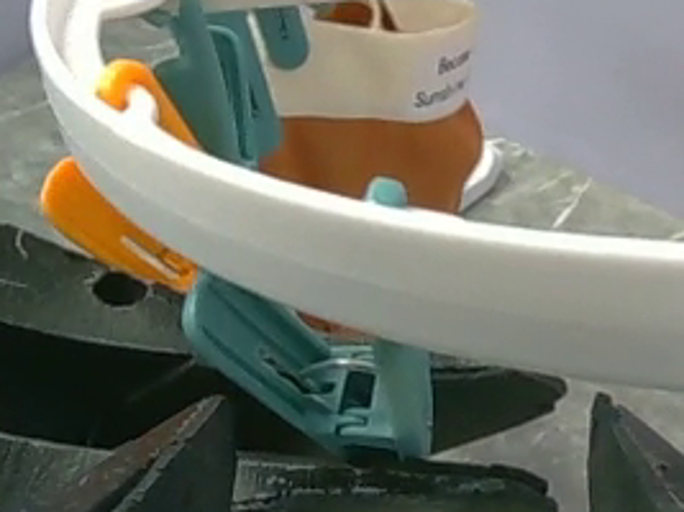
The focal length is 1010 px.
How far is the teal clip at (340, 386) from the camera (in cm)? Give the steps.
Real span ≈ 4.1 cm
Endpoints: (185, 331), (431, 419)
Span in pixels = √((431 − 185)² + (419 − 331)²) = 261 px
Depth = focal length × real span / span in pixels = 1010 × 4.1 / 261 = 15.9 cm
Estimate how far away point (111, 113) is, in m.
0.145
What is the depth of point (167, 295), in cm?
18.4
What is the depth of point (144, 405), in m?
0.187
